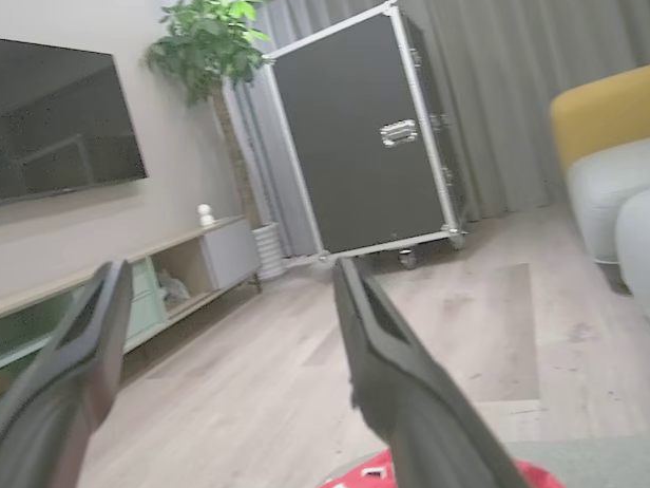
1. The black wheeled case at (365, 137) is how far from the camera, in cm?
Approximately 270.5 centimeters.
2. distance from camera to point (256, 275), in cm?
Point (256, 275) sits about 335.1 centimeters away.
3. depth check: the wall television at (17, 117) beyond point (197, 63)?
No
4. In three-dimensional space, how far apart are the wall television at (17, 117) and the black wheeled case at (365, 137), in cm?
My estimate is 166.7 centimeters.
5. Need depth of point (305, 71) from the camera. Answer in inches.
That's 106.5 inches.
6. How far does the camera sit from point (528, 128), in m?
3.556 meters from the camera.
